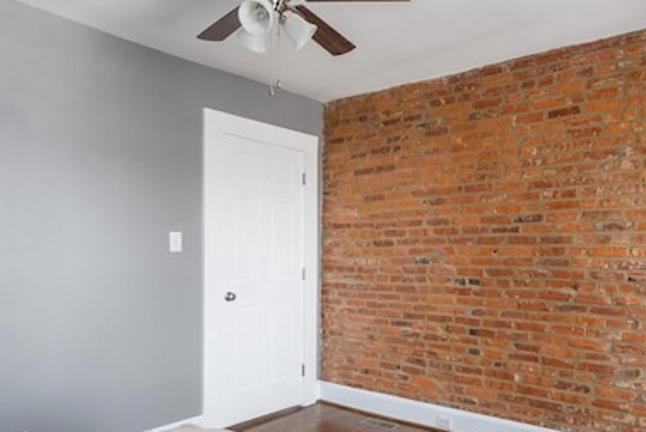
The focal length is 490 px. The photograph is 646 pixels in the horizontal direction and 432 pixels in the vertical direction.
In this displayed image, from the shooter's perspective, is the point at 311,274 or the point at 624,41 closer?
the point at 624,41

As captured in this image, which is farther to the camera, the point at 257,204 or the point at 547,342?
the point at 257,204

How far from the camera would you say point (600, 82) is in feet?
8.67

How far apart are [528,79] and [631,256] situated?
1.23 meters

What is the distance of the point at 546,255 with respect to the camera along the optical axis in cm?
276

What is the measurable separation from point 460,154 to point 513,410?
1696mm

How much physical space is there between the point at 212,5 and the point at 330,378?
108 inches

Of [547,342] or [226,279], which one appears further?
[226,279]

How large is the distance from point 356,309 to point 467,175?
4.50 ft

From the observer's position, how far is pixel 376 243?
369 centimetres

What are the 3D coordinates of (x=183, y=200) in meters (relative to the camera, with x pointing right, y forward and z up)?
(-0.86, 3.22, 0.08)

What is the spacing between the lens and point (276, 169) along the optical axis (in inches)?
149

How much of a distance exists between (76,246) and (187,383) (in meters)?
1.08

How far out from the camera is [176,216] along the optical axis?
10.4 ft

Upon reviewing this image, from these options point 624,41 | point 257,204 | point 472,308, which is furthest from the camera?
point 257,204

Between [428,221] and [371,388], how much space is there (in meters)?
1.35

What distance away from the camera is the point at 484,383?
297 cm

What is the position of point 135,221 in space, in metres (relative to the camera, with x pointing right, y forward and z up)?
(-1.07, 2.99, -0.04)

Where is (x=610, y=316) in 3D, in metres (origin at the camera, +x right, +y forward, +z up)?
(1.59, 2.48, -0.56)

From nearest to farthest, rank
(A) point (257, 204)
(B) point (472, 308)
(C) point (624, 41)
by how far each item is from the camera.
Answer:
(C) point (624, 41)
(B) point (472, 308)
(A) point (257, 204)

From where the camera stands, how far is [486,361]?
9.77 ft

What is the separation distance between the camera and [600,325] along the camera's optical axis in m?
2.51

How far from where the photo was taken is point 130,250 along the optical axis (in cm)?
296
